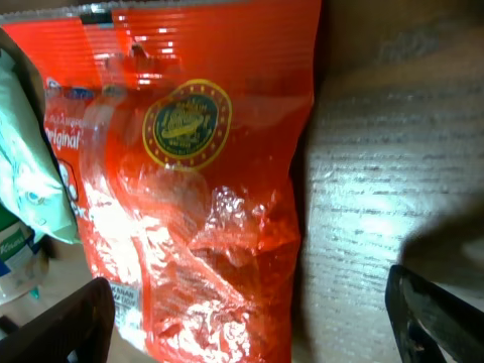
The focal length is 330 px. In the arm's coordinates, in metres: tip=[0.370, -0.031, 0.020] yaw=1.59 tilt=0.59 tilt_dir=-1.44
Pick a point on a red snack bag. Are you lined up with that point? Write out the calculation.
Red snack bag: pixel (178, 80)
Going straight down, the gripper lands at: (269, 267)
Offset right in the image ≈ -0.035 m
Offset up in the image ≈ 0.056 m
Image right, in the arm's axes = (cos(yaw), sin(yaw)) = (cos(1.59), sin(1.59)) = (-0.019, 1.000)
Image up, in the arm's axes = (-sin(yaw), cos(yaw)) = (-1.000, -0.019)
Move = offset right * image right + offset up * image up = -0.035 * (-0.019, 1.000) + 0.056 * (-1.000, -0.019) = (-0.055, -0.036) m
New position = tip + move = (0.370, -0.031) + (-0.055, -0.036) = (0.315, -0.067) m
Distance to move = sqrt((-0.055)^2 + (-0.036)^2) = 0.066 m
Lined up (within 0.02 m)? 0.066 >= 0.02, so no
